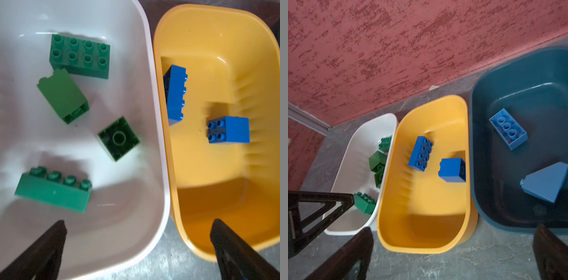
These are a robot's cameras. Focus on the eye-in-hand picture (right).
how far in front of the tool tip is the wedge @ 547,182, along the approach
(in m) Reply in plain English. The fingertips would draw level with the wedge @ 547,182 after a forward move of 0.098 m.
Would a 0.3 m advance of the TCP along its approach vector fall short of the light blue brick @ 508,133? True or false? false
